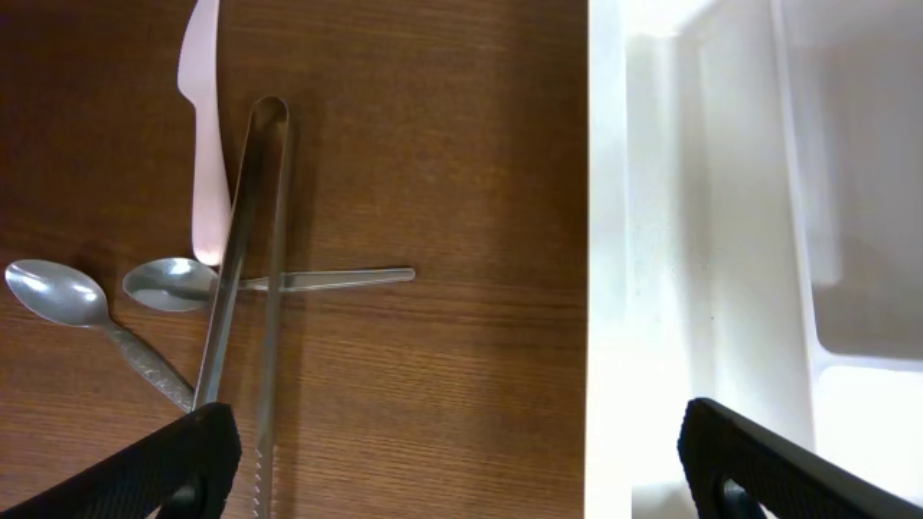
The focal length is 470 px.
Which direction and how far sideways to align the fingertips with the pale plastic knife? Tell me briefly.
Probably 15.4 centimetres left.
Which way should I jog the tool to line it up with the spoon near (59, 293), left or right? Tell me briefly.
The spoon near (59, 293)? left.
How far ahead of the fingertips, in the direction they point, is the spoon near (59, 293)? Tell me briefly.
Roughly 12.2 centimetres ahead of the tips.
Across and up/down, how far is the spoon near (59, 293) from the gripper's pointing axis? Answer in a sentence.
It's 19.4 centimetres left and 4.0 centimetres down.
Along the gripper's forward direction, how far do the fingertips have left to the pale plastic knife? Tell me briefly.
21.6 centimetres or so.
